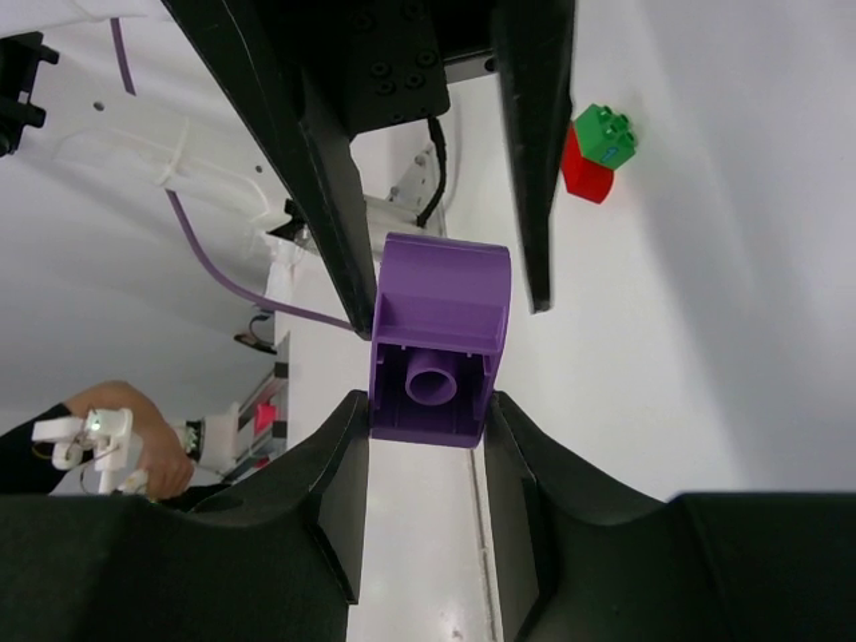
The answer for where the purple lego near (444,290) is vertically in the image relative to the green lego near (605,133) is down.
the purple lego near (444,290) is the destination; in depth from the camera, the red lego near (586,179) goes closer
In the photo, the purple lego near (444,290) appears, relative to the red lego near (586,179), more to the left.
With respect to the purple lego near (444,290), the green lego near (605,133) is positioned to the right in the frame.
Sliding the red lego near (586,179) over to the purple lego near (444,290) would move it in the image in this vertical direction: down.
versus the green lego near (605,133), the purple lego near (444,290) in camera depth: closer
